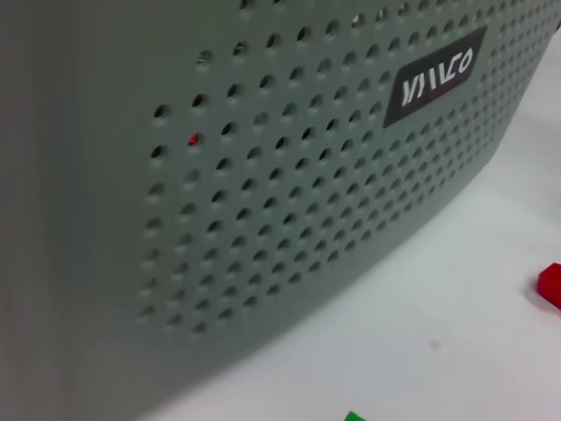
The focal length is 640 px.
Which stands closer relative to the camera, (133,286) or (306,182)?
(133,286)

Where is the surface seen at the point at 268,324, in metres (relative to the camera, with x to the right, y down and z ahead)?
(-0.004, 0.041, 0.231)

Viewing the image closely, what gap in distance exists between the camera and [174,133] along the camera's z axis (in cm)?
14.0

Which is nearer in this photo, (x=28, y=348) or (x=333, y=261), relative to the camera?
(x=28, y=348)

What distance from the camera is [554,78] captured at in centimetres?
52.0

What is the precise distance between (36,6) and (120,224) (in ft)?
0.182

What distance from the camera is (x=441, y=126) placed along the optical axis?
24.9cm

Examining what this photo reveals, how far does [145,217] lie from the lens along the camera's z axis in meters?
0.149

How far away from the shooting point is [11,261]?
0.132 metres

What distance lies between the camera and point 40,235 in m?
0.131

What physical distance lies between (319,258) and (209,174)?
0.266ft

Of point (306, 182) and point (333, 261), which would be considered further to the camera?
point (333, 261)

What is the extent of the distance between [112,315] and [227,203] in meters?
0.041

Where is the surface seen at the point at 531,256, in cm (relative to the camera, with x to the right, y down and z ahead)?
(12.7, 2.3, 32.6)

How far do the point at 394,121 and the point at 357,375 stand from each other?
99 mm

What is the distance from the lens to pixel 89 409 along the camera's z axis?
181mm

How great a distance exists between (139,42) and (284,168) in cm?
6.9

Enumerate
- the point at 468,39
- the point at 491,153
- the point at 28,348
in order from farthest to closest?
the point at 491,153 → the point at 468,39 → the point at 28,348

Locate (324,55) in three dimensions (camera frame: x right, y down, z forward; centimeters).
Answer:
(1.1, -4.0, 16.4)

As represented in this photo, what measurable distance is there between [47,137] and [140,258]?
0.154 ft

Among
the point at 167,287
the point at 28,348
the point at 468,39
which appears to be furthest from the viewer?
the point at 468,39

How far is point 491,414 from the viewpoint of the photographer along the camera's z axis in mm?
243

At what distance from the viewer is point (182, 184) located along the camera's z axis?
0.500ft
